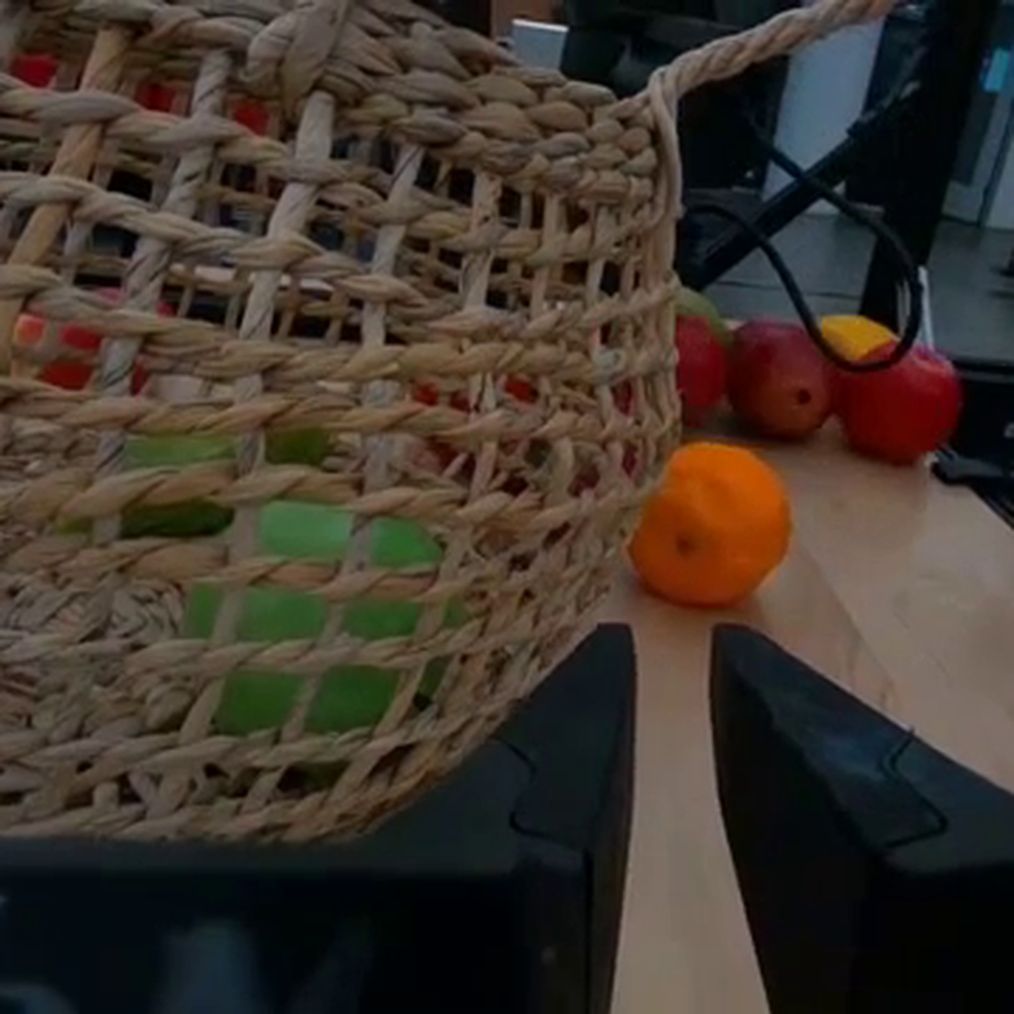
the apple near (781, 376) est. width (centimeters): 7.1
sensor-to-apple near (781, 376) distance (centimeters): 62.3
